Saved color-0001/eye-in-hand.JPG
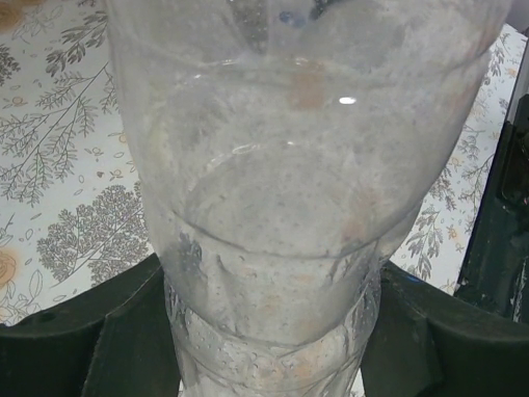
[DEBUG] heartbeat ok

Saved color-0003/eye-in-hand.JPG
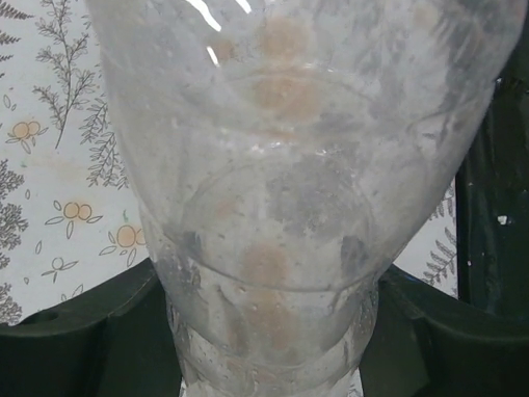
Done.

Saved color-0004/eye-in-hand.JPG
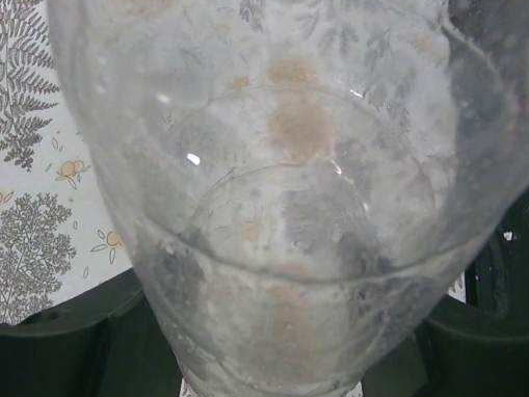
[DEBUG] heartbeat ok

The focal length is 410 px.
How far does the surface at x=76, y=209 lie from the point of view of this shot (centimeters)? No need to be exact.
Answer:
28
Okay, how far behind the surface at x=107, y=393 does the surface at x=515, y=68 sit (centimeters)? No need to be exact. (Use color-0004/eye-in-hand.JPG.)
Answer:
22
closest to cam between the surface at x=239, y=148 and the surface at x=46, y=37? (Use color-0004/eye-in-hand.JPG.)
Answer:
surface at x=239, y=148
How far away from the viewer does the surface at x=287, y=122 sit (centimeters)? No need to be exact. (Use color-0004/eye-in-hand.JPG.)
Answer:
26
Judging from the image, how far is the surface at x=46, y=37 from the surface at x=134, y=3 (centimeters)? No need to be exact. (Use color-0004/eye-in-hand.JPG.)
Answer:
8
